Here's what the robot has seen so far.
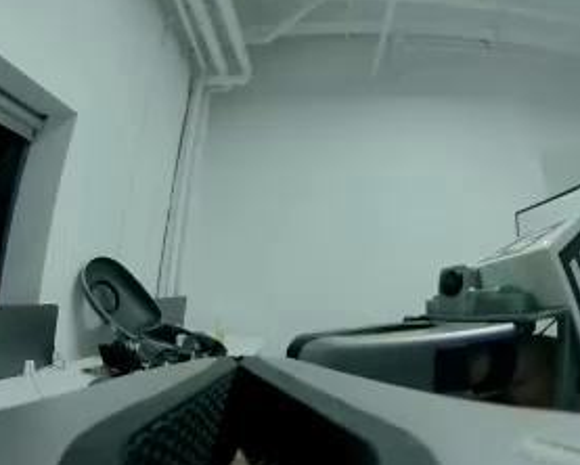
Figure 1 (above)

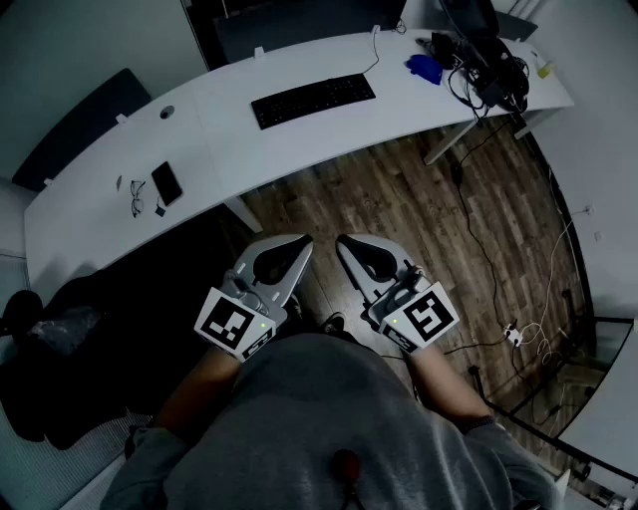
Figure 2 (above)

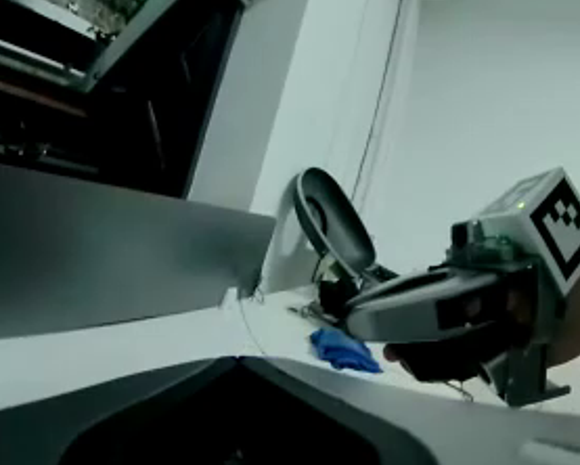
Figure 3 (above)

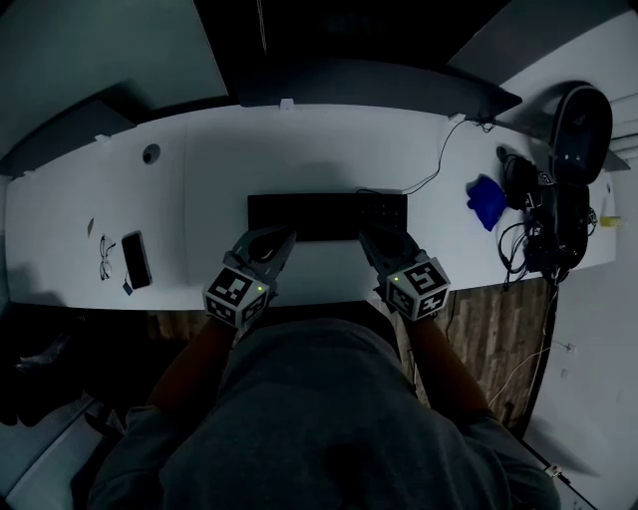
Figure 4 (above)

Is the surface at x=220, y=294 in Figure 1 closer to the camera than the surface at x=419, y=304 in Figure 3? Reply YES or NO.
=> NO
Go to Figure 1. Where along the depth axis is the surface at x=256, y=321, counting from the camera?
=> approximately 2.34m
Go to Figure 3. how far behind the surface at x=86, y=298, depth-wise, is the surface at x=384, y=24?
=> approximately 1.17m
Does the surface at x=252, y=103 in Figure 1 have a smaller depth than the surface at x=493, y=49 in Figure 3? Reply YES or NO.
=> NO
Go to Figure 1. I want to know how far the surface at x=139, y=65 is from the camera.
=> approximately 1.51m
